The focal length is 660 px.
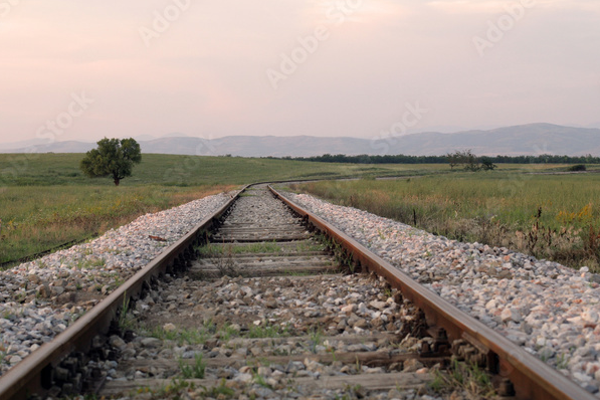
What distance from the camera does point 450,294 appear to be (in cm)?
541

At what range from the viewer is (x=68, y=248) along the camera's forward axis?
9225mm

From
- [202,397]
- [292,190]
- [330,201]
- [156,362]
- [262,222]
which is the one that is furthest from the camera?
[292,190]

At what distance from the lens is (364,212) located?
15.4m

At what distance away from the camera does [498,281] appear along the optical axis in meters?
5.72

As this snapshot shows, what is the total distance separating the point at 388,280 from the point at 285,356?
2167 mm

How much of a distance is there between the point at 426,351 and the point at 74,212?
47.3ft

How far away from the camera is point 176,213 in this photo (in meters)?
15.4

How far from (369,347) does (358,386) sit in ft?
2.56

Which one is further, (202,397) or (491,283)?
(491,283)

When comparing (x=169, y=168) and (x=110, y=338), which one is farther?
(x=169, y=168)

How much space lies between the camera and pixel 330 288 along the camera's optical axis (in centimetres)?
601

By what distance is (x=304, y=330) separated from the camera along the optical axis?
455cm

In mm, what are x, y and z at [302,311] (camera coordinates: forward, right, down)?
(5132, 11, 854)

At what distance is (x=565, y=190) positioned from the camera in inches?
693

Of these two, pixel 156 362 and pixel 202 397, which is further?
pixel 156 362

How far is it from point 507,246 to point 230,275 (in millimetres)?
3883

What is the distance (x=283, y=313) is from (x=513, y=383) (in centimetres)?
227

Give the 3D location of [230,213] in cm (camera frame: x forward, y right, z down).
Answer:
(1568, -165, 32)

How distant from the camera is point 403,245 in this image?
8.46 metres

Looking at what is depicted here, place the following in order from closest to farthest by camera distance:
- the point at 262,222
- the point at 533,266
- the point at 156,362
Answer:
1. the point at 156,362
2. the point at 533,266
3. the point at 262,222

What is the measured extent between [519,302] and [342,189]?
2158 centimetres

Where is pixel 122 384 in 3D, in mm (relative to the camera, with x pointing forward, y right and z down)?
(3394, -920, 954)
